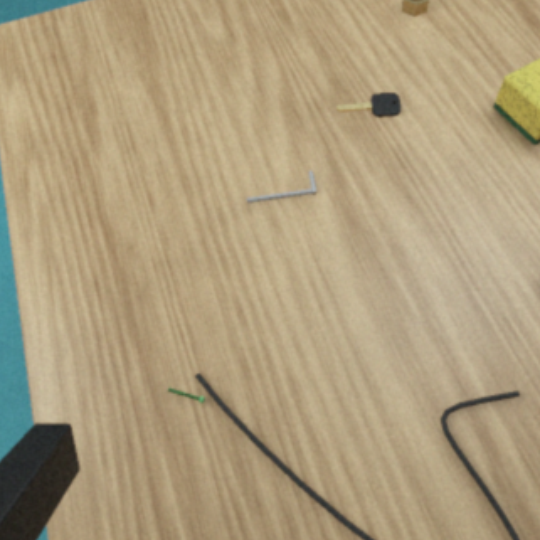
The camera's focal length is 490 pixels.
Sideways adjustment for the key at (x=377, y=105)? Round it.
5 centimeters right.
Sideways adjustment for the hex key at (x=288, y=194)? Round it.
3 centimeters left.
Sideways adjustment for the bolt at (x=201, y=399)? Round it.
9 centimeters left.
